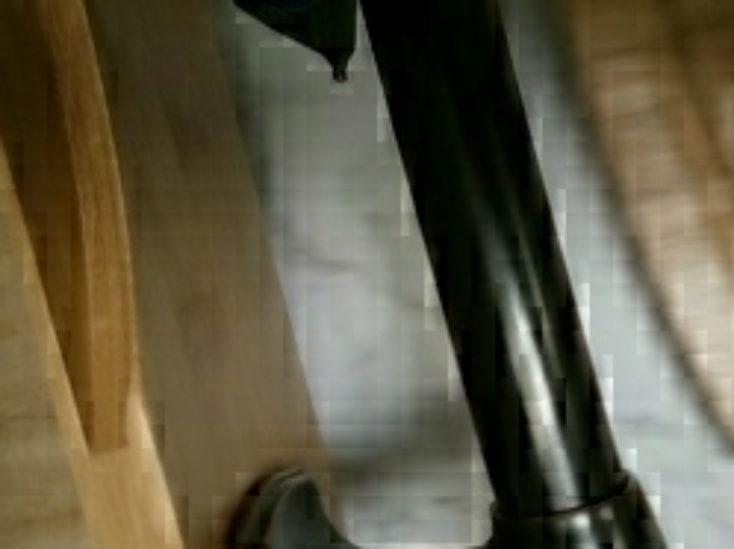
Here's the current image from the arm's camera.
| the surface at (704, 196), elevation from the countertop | 0.6 inches |
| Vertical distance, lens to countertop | 9.3 inches |
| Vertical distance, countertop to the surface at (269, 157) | 0.0 inches |
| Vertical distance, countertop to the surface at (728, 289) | 0.6 inches |
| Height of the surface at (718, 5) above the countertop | 0.7 inches |
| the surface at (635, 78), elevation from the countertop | 0.7 inches |
